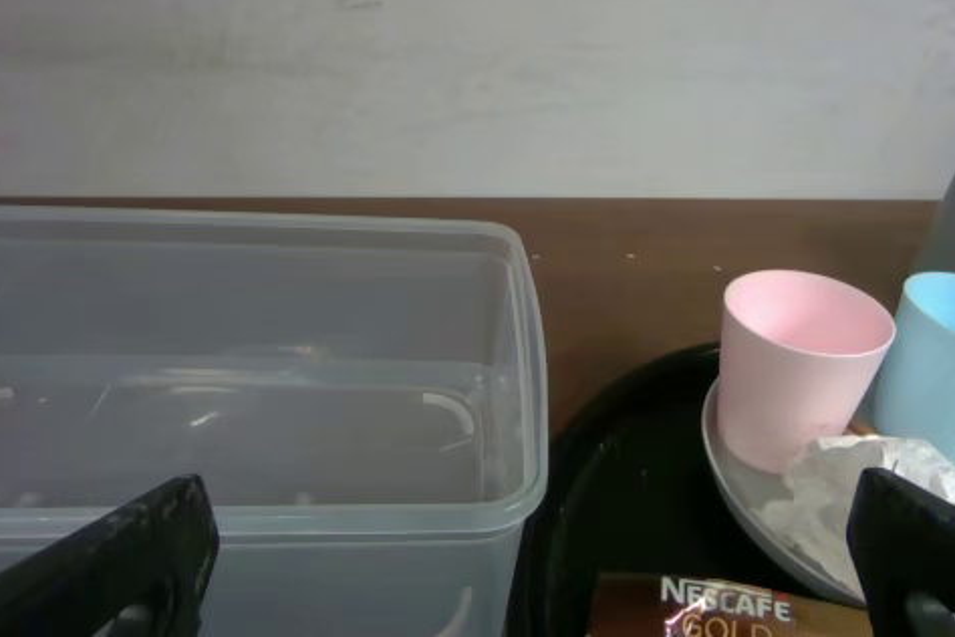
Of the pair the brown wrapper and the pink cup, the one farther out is the pink cup.
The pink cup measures 6.8 cm across.
